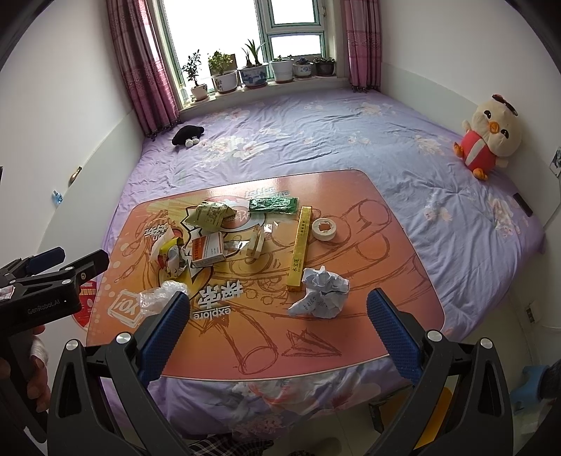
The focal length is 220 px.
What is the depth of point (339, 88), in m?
1.617
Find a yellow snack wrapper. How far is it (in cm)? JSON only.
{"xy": [172, 257], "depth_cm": 30.5}
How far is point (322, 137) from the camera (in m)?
1.099
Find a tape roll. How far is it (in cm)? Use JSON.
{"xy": [324, 228], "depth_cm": 34.6}
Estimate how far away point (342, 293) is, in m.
0.238
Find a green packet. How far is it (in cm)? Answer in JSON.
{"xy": [274, 204], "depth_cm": 39.2}
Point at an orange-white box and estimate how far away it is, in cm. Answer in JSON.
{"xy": [208, 251], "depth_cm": 31.7}
